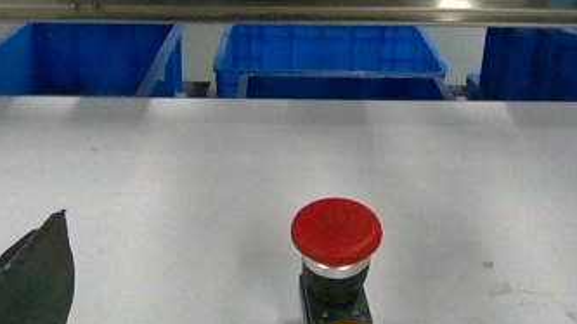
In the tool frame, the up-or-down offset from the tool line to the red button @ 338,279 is 14.4 centimetres down.
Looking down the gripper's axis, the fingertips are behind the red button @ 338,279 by 13.6 centimetres.
